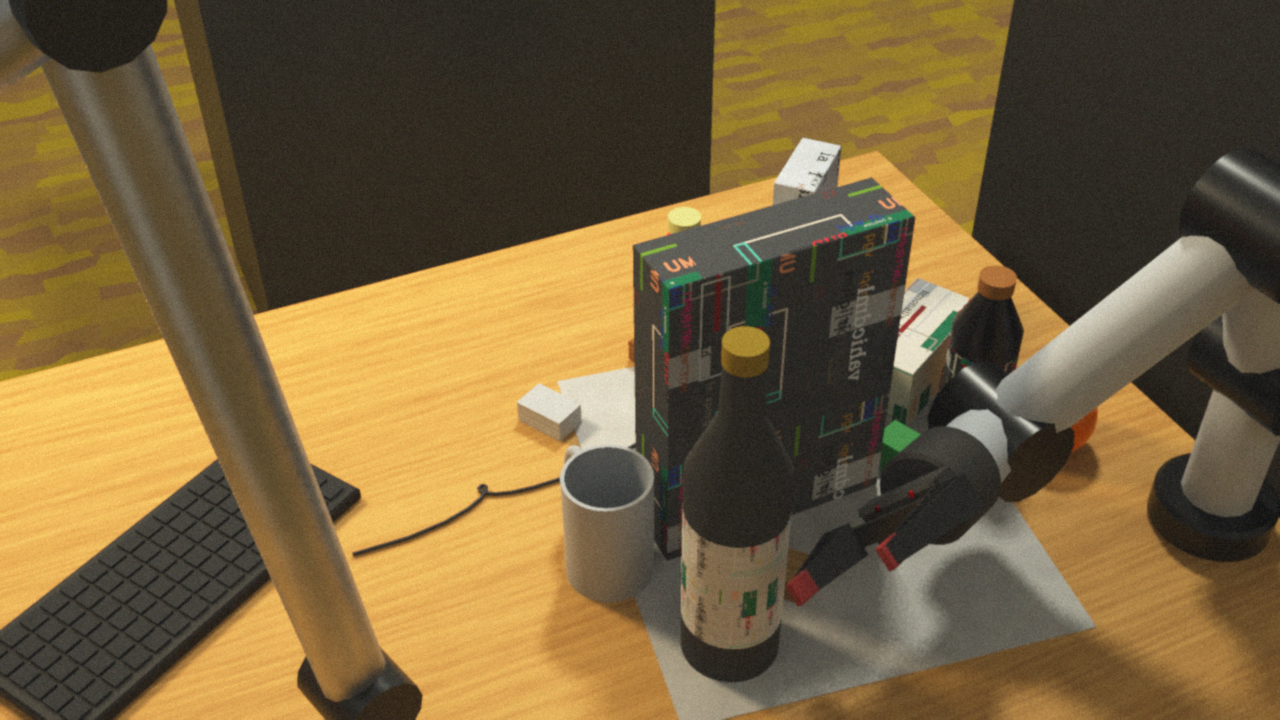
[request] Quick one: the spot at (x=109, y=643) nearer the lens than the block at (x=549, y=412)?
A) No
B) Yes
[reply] B
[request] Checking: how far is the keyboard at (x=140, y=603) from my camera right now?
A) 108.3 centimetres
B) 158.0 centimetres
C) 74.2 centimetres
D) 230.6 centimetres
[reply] A
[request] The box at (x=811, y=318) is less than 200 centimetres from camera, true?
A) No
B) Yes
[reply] B
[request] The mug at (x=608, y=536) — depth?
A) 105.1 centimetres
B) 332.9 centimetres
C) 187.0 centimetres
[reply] A
